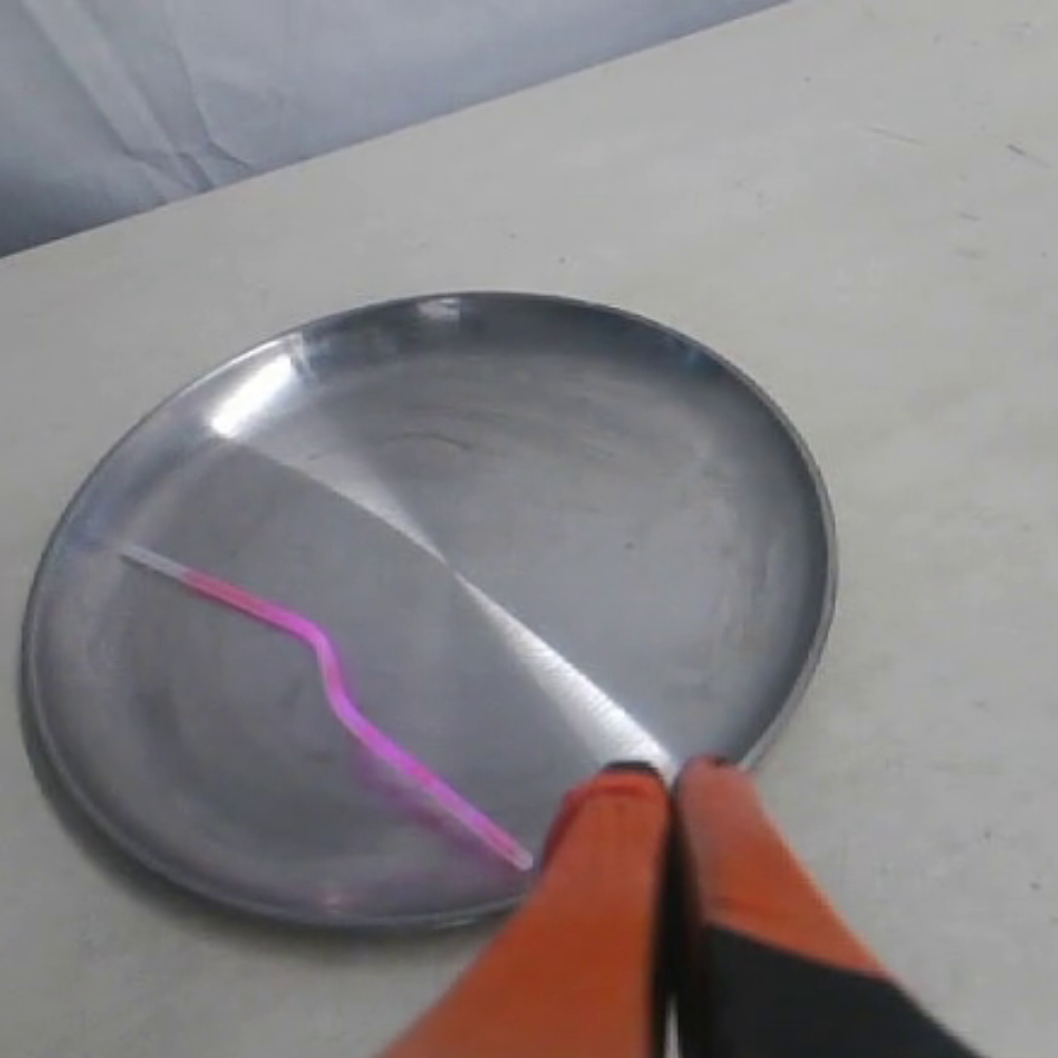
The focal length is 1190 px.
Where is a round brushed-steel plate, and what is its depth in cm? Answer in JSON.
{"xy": [548, 521], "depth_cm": 40.0}
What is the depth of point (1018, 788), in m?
0.333
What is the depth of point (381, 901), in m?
0.312
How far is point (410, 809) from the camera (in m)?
0.332
